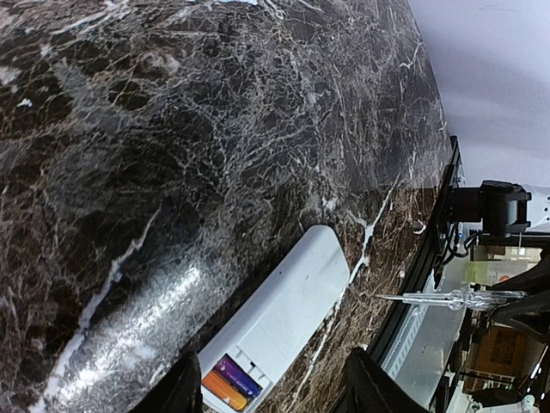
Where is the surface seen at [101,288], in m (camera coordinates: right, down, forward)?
(-0.072, 0.035, 0.111)

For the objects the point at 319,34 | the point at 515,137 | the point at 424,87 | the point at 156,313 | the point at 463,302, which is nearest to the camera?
the point at 156,313

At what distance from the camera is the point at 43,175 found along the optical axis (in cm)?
9.4

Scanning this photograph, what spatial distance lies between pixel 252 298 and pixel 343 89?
0.186 meters

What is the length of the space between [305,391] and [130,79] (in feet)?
0.803

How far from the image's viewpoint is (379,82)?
28.6 centimetres

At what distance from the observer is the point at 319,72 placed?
0.212m

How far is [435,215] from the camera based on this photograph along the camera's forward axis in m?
0.414

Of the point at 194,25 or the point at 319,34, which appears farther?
the point at 319,34

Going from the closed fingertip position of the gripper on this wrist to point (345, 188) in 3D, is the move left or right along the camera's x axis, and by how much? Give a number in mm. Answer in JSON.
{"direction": "right", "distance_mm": 61}

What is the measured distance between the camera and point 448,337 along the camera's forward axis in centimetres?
57.3

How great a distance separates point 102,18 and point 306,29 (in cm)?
15.5

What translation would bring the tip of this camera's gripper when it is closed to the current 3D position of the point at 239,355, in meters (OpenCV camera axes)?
(-0.017, 0.024, 0.050)

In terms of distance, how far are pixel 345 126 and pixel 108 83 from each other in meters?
0.186

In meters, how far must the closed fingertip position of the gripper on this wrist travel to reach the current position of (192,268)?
0.068

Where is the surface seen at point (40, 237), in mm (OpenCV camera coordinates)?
(-91, 12, 93)

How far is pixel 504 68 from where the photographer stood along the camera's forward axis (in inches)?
16.03

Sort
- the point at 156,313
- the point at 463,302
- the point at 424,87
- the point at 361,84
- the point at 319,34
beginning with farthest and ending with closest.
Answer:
the point at 424,87 → the point at 361,84 → the point at 319,34 → the point at 463,302 → the point at 156,313

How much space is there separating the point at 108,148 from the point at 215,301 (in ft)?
0.309

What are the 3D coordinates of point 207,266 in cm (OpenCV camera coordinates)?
(-3.1, 3.0, 14.8)

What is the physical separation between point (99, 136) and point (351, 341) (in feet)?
0.849

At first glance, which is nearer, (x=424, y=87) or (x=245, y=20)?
(x=245, y=20)

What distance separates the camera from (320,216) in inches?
8.34

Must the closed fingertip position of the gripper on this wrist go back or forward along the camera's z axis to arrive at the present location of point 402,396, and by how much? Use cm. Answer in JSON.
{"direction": "back", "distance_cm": 3.3}

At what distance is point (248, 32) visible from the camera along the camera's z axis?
0.538ft

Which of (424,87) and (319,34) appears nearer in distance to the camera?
(319,34)

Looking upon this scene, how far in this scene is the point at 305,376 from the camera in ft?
0.675
